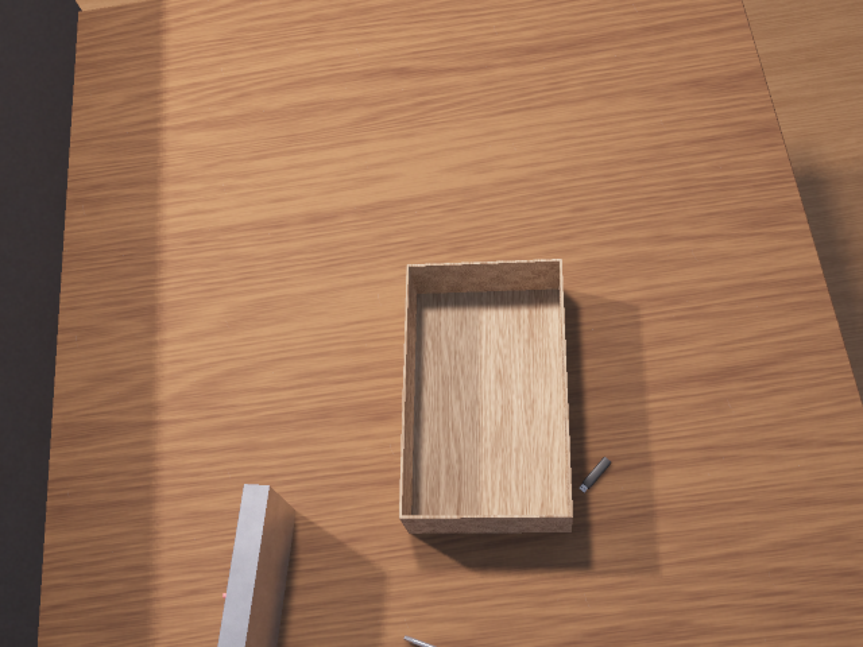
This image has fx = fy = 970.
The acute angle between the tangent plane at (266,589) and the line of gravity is 0°.
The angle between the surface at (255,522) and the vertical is 89°.
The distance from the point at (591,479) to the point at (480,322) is 9.1 inches.
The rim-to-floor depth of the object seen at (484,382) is 2.9 inches.
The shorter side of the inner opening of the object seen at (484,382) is 6.9 inches.
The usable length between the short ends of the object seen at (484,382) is 11.5 inches.
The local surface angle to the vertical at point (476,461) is 90°.
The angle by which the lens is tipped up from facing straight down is 25°.
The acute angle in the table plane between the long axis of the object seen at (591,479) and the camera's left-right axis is 47°.
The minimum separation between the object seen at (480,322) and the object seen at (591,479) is 0.4 inches.
